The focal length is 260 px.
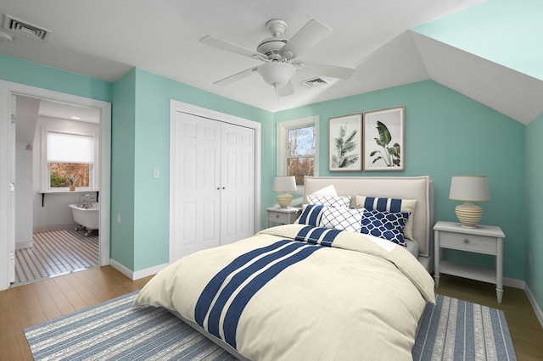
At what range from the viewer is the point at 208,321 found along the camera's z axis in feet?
5.26

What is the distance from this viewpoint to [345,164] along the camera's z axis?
3938 mm

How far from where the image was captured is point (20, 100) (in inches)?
145

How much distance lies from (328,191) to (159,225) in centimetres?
232

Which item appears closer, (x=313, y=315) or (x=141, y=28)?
(x=313, y=315)

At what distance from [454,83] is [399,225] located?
1.69 m

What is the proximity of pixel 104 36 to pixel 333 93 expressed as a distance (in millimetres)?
2856

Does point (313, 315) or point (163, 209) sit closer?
point (313, 315)

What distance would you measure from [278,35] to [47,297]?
3292 mm

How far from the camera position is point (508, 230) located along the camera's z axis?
110 inches

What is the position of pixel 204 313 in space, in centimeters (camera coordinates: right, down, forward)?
(-43, 85, 164)

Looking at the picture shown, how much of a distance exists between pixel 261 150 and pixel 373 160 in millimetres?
1924

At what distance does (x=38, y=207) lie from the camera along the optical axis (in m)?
5.50

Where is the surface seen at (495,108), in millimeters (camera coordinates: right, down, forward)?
(2423, -777, 2799)

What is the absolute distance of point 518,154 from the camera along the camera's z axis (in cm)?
273

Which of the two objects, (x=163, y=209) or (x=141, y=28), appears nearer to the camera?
(x=141, y=28)

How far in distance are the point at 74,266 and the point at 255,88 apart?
3417mm

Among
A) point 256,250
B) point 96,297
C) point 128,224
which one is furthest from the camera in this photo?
point 128,224

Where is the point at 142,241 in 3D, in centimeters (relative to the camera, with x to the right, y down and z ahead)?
(-154, 72, 308)

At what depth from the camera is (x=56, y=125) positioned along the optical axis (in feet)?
18.5

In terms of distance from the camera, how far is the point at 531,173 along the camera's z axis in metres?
2.44

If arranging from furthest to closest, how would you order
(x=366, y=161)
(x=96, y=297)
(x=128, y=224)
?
(x=366, y=161), (x=128, y=224), (x=96, y=297)

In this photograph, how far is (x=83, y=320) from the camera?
209 centimetres
